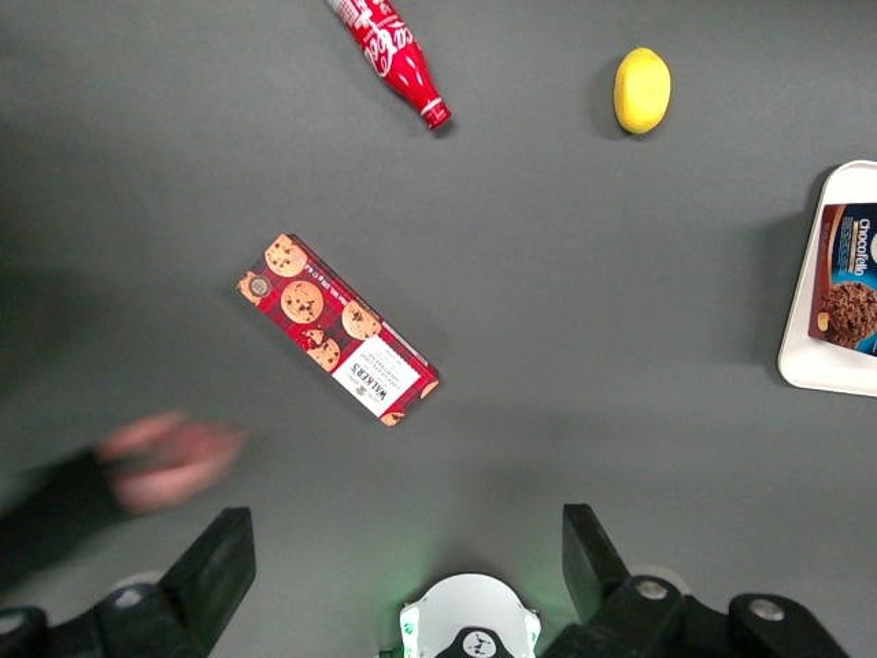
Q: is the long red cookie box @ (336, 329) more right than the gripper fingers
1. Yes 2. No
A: 2
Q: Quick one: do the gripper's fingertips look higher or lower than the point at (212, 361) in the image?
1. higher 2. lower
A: 2
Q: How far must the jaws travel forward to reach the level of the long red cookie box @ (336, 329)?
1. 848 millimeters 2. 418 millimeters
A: 2
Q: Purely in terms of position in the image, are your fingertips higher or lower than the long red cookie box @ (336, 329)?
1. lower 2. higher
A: 1
